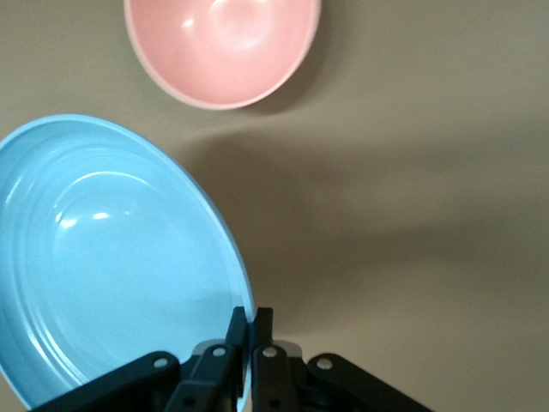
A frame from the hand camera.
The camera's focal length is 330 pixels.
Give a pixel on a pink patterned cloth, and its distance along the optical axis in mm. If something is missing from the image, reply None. None
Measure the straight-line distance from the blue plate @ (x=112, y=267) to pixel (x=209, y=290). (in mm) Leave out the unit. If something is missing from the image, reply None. 59
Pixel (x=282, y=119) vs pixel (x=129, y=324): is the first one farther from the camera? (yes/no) Yes.
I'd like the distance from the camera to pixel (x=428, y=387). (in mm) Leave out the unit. 326
